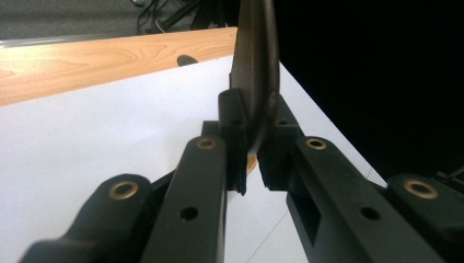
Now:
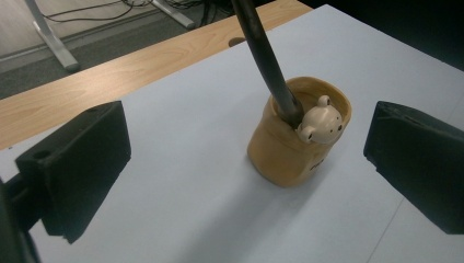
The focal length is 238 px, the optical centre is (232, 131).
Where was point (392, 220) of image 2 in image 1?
[268, 240]
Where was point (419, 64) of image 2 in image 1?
[318, 119]
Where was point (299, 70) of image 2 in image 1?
hidden
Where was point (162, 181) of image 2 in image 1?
[92, 188]
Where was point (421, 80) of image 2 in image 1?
[315, 133]
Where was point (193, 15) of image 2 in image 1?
out of view
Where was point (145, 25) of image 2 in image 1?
out of view
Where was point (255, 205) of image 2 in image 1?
hidden
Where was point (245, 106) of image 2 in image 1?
[180, 129]
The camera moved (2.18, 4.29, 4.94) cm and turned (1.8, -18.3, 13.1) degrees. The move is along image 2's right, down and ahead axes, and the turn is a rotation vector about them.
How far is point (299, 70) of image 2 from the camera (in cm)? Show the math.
Same point in image 1: hidden, so can't triangulate
Estimated depth: about 36.1 cm
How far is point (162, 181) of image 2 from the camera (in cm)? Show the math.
Same point in image 1: (92, 188)
Lens distortion: small
With the camera's turn undone = (92, 188) rotated by (-1.8, 18.3, -13.1) degrees = (194, 208)
Disparity in x = 194 - 162 = 32 px
Pixels from centre = 194 - 232 = -38 px
Depth = (focal length * move right - pixels from centre * move ahead) / disparity = (238 * 2.18 - (-38) * 4.94) / 32 = (518.84 - (-187.72)) / 32 = 706.56 / 32 = 22.1 cm
